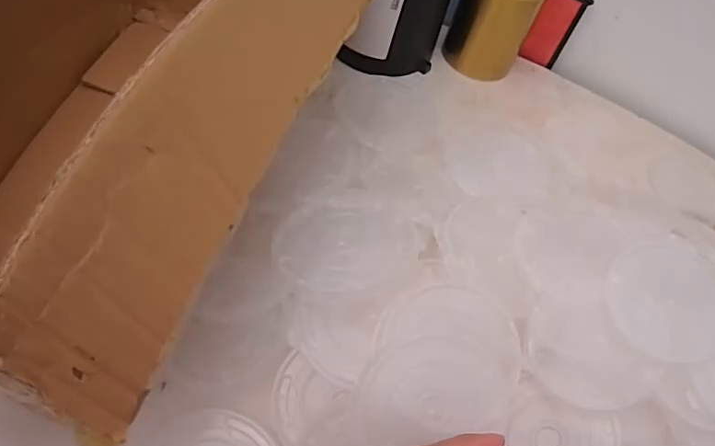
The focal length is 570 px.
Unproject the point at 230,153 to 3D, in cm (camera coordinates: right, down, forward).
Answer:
(-6.1, -3.4, 26.7)

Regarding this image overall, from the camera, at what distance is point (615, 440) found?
0.285m

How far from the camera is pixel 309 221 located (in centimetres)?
35.0

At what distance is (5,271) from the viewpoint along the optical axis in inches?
6.66

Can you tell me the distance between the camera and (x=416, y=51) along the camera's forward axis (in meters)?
0.477

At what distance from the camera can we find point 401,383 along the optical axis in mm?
289

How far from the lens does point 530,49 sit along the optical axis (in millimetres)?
528

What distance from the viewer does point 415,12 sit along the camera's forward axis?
43.3 cm

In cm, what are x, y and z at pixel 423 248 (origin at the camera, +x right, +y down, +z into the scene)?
(4.0, 1.5, 33.8)

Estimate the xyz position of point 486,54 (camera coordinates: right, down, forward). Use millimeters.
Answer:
(113, -157, 497)

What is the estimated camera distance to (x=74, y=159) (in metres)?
0.196

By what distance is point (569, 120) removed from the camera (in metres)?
0.500
